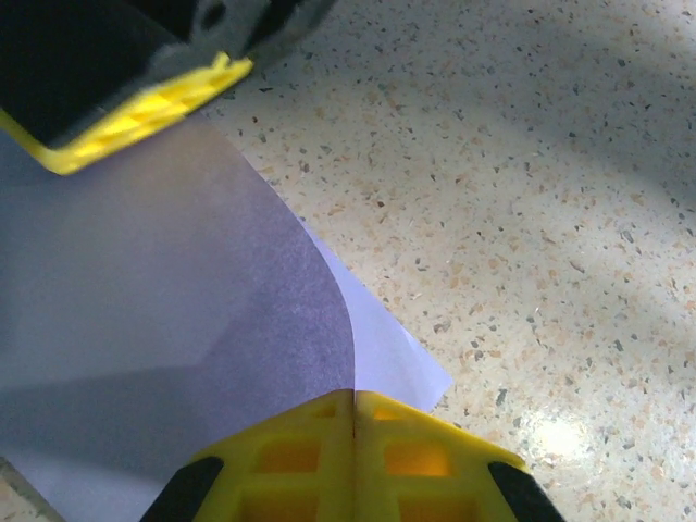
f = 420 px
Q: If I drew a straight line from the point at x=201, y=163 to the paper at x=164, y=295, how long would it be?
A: The distance is about 4.2 cm.
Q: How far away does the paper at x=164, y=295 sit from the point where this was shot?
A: Roughly 12.1 cm.
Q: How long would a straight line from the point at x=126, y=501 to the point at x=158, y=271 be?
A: The distance is about 6.0 cm.
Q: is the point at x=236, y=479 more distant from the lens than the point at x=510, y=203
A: Nope
